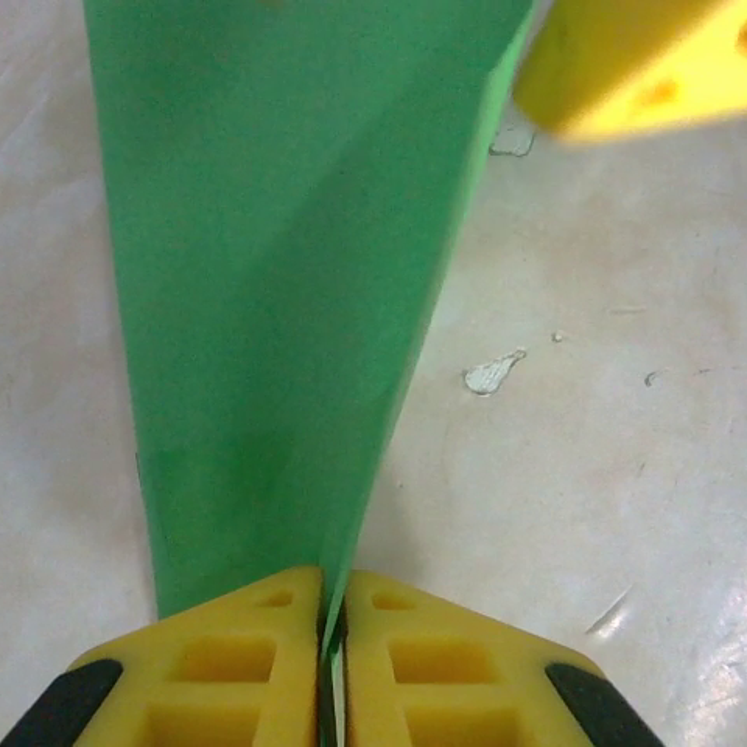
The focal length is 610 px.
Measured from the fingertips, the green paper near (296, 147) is 0.086 m away.
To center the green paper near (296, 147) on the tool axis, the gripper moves 0.008 m to the left and 0.060 m up.
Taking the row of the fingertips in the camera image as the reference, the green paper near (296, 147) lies above it.
